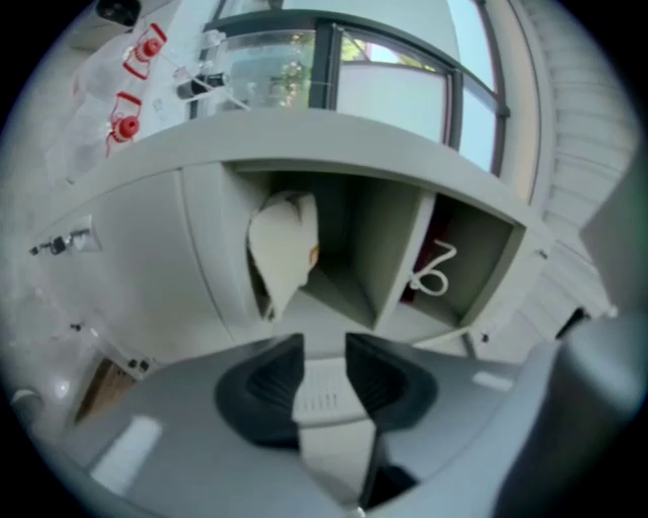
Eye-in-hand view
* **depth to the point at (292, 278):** 16.9 centimetres
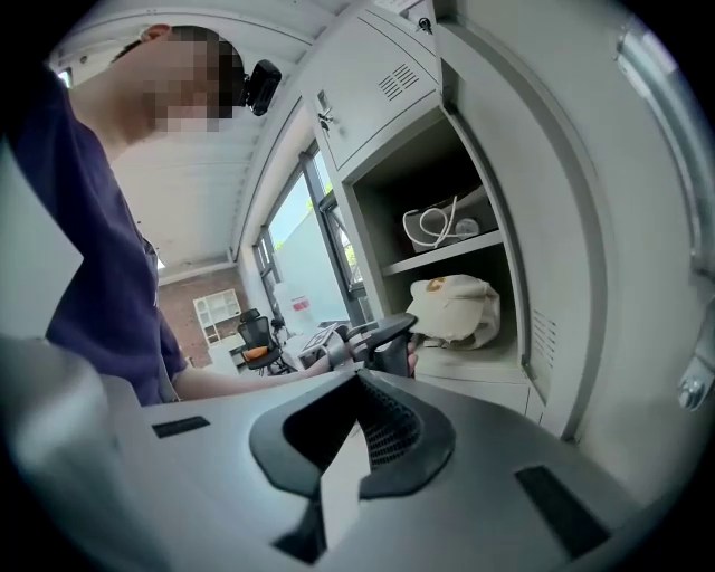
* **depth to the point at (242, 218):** 228.8 centimetres
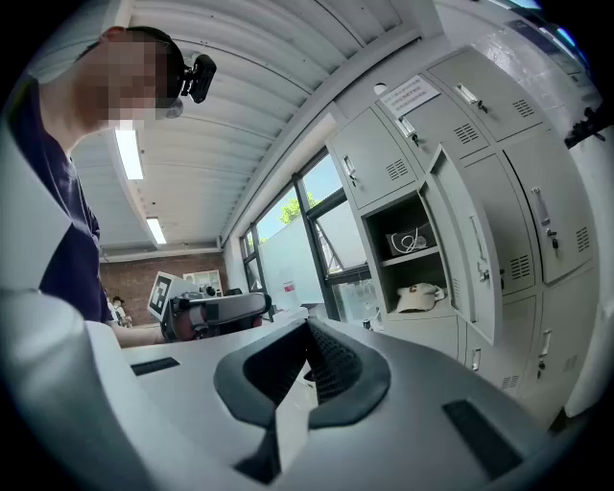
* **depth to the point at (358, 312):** 149.6 centimetres
